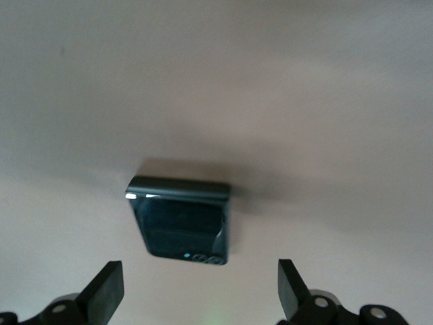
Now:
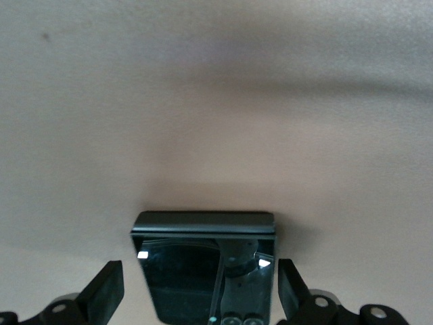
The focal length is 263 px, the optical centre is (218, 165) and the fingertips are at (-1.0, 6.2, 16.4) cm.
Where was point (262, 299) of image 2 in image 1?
[221, 243]
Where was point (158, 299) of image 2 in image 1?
[148, 238]
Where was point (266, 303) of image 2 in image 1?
[224, 247]
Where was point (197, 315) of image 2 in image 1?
[176, 251]
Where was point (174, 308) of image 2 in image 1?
[159, 244]
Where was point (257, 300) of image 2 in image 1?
[218, 244]
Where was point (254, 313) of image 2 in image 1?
[217, 253]
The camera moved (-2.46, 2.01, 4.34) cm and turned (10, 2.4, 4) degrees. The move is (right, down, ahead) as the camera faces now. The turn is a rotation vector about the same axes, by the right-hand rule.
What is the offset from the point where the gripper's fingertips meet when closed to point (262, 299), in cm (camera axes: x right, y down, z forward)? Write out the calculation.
Same point in image 1: (221, 243)
Lens distortion: small
Corrected for the turn = (221, 243) rotated by (-10, -2.4, -4) degrees = (217, 296)
Disparity in x = 217 - 262 = -45 px
Pixels from centre = 217 - 218 = -1 px
Depth = (focal length × move right - pixels from centre × move ahead) / disparity = (263 × (-2.46) - (-1) × 4.34) / (-45) = (-646.98 - (-4.34)) / (-45) = -642.64 / (-45) = 14.3 cm
Right of the camera = (x - centre x) × depth / focal length = (262 - 218) × 14.3 / 263 = 2.4 cm
Down from the camera = (y - centre y) × depth / focal length = (299 - 165) × 14.3 / 263 = 7.3 cm
From the fingertips = (right, down, depth) - fingertips = (2.4, 7.3, 14.3) - (-1.0, 6.2, 16.4) = (3.4, 1.1, -2.1) cm
If I closed now, would that point be between the fingertips? maybe
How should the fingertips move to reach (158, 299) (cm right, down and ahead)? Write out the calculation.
Same point in image 1: (148, 238)
Lens distortion: small
Corrected for the turn = (148, 238) rotated by (-10, -2.4, -4) degrees = (138, 297)
Disparity in x = 138 - 158 = -20 px
Pixels from centre = 138 - 218 = -80 px
Depth = (focal length × move right - pixels from centre × move ahead) / disparity = (263 × (-2.46) - (-80) × 4.34) / (-20) = (-646.98 - (-347.2)) / (-20) = -299.78 / (-20) = 15.0 cm
Right of the camera = (x - centre x) × depth / focal length = (158 - 218) × 15.0 / 263 = -3.4 cm
Down from the camera = (y - centre y) × depth / focal length = (299 - 165) × 15.0 / 263 = 7.6 cm
From the fingertips = (right, down, depth) - fingertips = (-3.4, 7.6, 15.0) - (-1.0, 6.2, 16.4) = (-2.4, 1.4, -1.4) cm
If I closed now, would that point be between the fingertips? maybe
